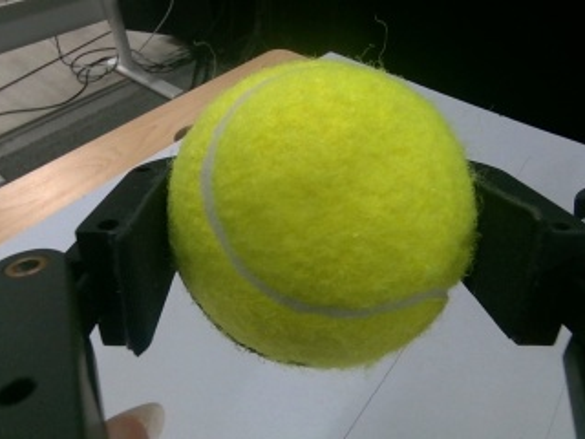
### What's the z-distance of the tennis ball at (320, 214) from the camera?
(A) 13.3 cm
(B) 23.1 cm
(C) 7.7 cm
(C) 7.7 cm

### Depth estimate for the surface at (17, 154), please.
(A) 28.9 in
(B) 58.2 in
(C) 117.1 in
(B) 58.2 in

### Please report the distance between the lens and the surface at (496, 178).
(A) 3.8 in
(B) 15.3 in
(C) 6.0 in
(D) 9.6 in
(A) 3.8 in

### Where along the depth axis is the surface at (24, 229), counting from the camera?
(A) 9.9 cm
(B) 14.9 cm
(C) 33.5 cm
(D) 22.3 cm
(C) 33.5 cm

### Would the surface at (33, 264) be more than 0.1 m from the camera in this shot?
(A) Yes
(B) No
(B) No

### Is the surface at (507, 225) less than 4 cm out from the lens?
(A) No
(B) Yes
(A) No

